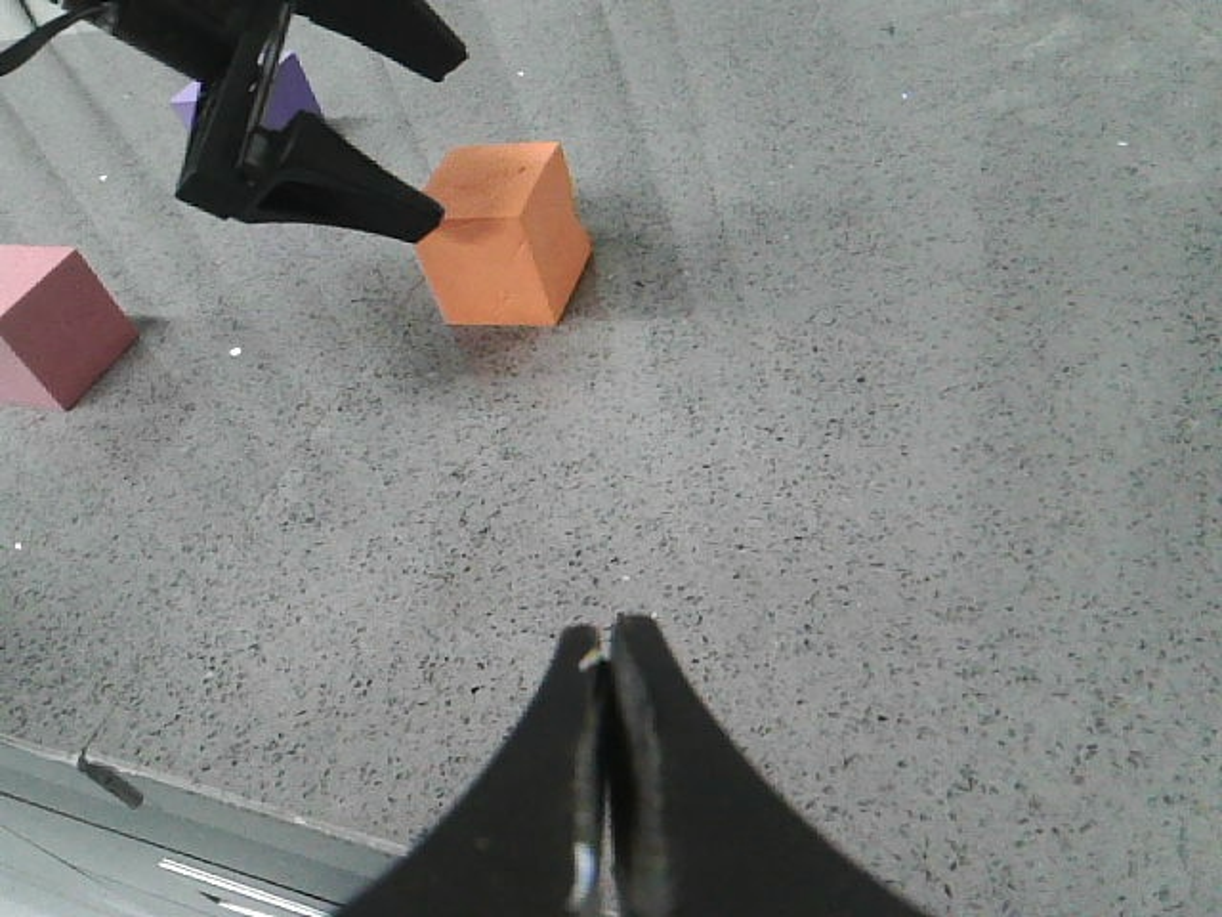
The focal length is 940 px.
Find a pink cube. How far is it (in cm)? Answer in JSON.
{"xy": [65, 333], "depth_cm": 47.8}
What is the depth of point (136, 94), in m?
0.776
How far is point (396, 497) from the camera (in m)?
0.389
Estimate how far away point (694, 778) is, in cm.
7.8
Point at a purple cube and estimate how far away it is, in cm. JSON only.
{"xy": [291, 90], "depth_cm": 60.3}
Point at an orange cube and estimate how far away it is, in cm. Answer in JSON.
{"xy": [503, 262], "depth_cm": 42.6}
